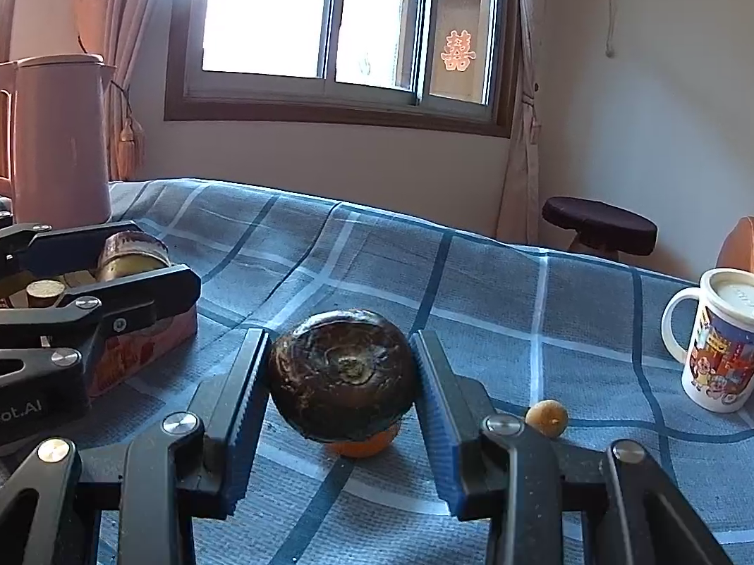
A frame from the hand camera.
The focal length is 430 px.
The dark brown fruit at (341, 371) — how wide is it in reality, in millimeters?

36 mm

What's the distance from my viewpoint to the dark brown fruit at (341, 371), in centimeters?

9.9 cm

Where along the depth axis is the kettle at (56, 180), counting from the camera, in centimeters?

43.5 cm

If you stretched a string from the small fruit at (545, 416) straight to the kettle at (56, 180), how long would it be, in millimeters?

535 mm

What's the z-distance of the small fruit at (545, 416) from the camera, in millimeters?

225 mm

